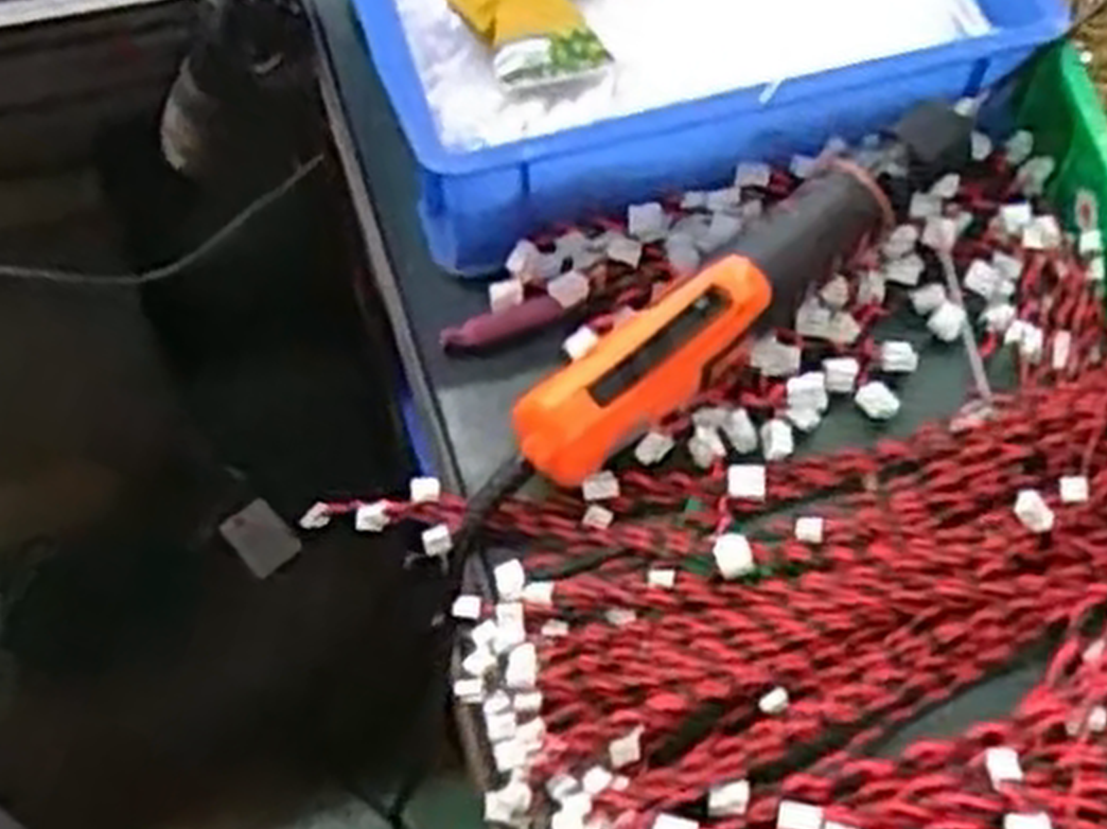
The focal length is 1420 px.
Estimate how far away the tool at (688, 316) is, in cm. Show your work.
Edge pixels: (522, 461), (883, 188)
Actual size parallel to the image plane ≈ 18.5 cm
Size in the image = sqrt((883 - 522)^2 + (461 - 188)^2) = 453 px
Distance from the camera = focal length * actual size / size in the image = 1420 * 18.5 / 453 = 58.0 cm
